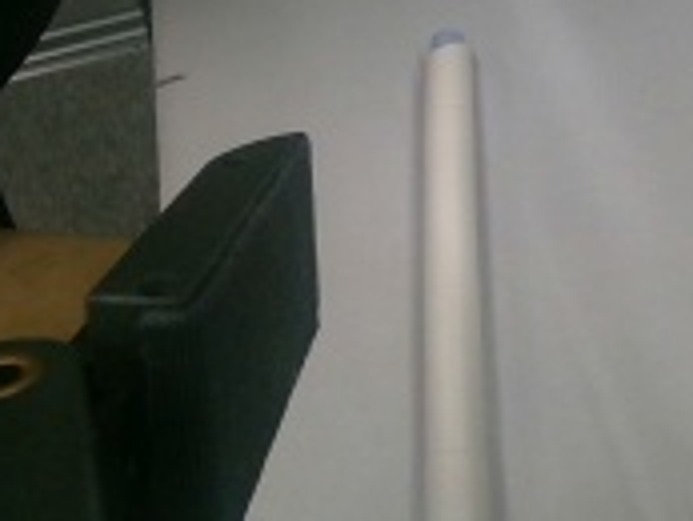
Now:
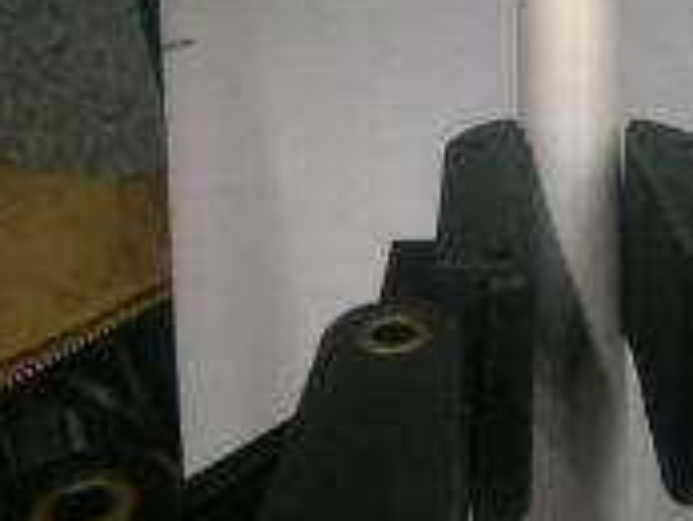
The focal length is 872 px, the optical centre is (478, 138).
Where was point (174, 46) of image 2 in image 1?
[165, 82]
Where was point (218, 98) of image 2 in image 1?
[206, 127]
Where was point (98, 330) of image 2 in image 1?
hidden
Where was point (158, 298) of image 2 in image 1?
hidden
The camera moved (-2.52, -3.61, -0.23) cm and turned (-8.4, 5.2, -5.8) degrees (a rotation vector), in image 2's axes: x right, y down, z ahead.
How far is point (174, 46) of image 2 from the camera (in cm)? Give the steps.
Same point in image 1: (165, 82)
Lens distortion: small
Without the rotation = (165, 82) rotated by (8.4, -5.2, 5.8) degrees = (78, -91)
Disparity in y = -91 - 46 = -137 px
Pixels from centre = -91 - 138 = -229 px
Depth = (focal length * move down - pixels from centre * move ahead) / disparity = (872 * (-3.61) - (-229) * (-0.23)) / (-137) = (-3147.92 - 52.67) / (-137) = -3200.59 / (-137) = 23.4 cm
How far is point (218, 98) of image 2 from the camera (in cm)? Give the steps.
Same point in image 1: (206, 127)
Lens distortion: small
Without the rotation = (206, 127) rotated by (8.4, -5.2, 5.8) degrees = (121, -38)
Disparity in y = -38 - 98 = -136 px
Pixels from centre = -38 - 138 = -176 px
Depth = (focal length * move down - pixels from centre * move ahead) / disparity = (872 * (-3.61) - (-176) * (-0.23)) / (-136) = (-3147.92 - 40.48) / (-136) = -3188.4 / (-136) = 23.4 cm
